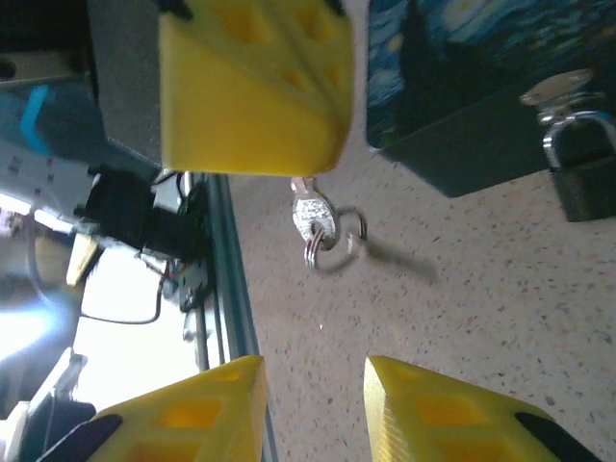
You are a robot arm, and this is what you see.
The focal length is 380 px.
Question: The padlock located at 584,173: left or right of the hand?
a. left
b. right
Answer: b

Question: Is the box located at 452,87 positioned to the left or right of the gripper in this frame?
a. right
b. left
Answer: a

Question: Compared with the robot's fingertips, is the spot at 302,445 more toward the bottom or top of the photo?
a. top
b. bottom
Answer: b

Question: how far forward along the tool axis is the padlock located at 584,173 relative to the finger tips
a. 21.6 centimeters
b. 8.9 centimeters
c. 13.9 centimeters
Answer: b

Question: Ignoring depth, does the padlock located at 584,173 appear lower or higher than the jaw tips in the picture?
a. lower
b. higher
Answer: b

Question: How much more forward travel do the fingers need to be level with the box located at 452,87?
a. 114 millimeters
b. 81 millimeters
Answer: a

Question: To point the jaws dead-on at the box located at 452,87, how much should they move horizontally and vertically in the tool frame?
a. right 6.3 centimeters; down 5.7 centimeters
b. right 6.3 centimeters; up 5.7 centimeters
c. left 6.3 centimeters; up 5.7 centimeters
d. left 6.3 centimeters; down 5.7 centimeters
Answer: b

